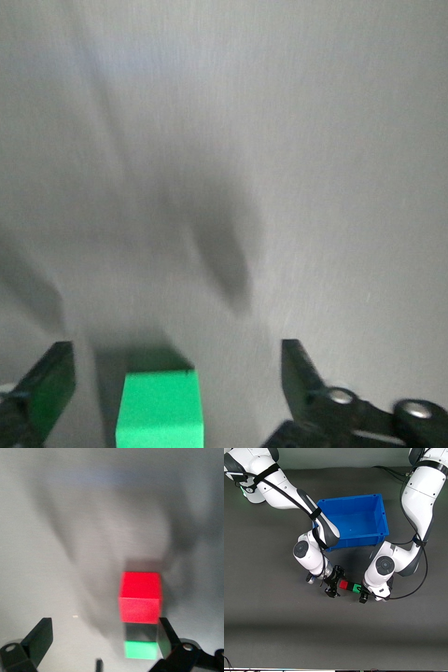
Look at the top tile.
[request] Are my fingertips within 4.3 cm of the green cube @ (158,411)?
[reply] Yes.
